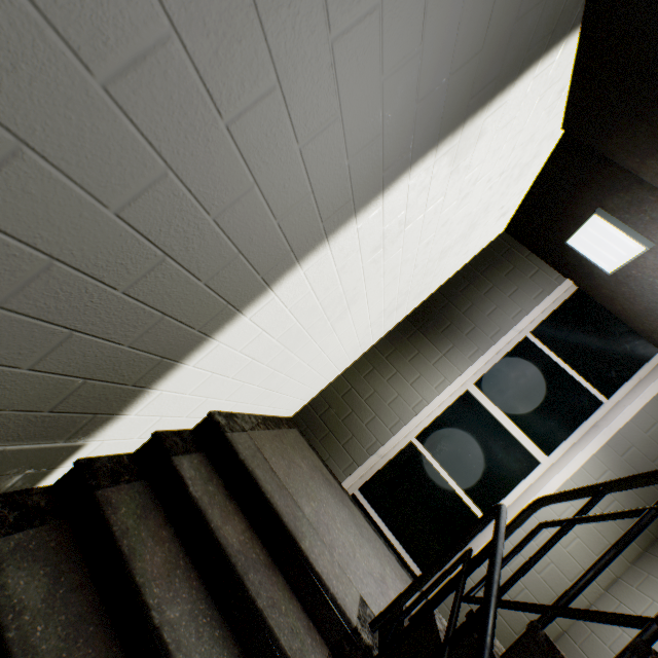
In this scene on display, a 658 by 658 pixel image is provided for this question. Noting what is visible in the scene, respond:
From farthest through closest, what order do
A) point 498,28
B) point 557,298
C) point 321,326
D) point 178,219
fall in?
point 557,298 > point 321,326 > point 498,28 > point 178,219

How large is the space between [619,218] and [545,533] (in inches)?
113

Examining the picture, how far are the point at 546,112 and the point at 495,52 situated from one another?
1138mm

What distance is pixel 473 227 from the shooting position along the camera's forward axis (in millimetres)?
2971

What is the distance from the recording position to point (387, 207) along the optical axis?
1.61 metres

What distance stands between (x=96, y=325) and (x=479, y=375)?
3666mm

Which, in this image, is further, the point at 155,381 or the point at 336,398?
the point at 336,398

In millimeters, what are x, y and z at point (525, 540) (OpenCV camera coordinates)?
(931, 999, 1556)

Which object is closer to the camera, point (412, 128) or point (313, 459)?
point (412, 128)

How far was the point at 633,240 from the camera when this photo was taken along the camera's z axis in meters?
2.71

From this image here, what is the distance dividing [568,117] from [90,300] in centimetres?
308

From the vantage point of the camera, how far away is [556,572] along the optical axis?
2.98m

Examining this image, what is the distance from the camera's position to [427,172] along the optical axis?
5.32ft

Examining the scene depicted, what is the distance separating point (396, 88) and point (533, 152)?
2050 millimetres

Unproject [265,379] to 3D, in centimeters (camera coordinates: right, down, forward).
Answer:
(-44, 35, 229)

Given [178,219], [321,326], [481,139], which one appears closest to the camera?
[178,219]

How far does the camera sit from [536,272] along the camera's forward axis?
3.76 metres

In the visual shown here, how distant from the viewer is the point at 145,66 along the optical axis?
606 mm

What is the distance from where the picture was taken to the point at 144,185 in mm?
763

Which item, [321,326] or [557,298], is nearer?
[321,326]

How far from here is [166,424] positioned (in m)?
1.76

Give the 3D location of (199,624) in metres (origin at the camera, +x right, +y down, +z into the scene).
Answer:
(-0.52, 1.20, 1.34)

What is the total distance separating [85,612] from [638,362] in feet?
15.9
